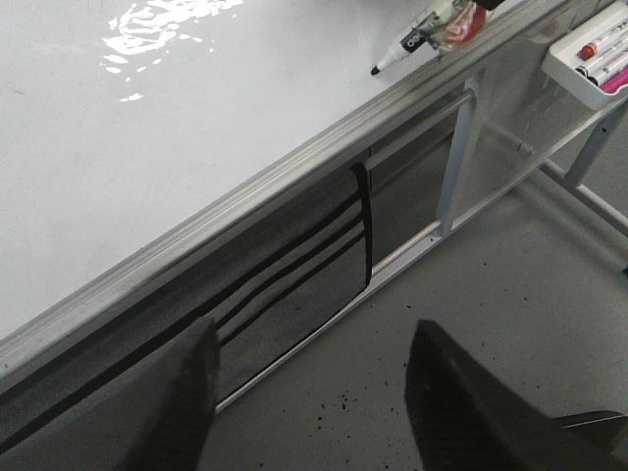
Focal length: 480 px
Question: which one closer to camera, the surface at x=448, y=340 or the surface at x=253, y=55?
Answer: In the comparison between the surface at x=448, y=340 and the surface at x=253, y=55, the closer to the camera is the surface at x=448, y=340.

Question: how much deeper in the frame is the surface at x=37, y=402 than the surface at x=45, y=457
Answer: With the surface at x=45, y=457 set to zero depth, the surface at x=37, y=402 sits at 30.7 cm.

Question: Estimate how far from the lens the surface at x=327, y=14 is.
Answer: From the lens, the surface at x=327, y=14 is about 29.6 cm away.

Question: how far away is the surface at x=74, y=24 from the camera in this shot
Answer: The surface at x=74, y=24 lies at roughly 24.4 cm from the camera.

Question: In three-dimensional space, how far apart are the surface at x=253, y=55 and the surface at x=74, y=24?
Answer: Taking depth into account, the surface at x=253, y=55 and the surface at x=74, y=24 are 9.4 cm apart.

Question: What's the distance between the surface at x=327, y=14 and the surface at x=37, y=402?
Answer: The direct distance between the surface at x=327, y=14 and the surface at x=37, y=402 works out to 34.8 cm.

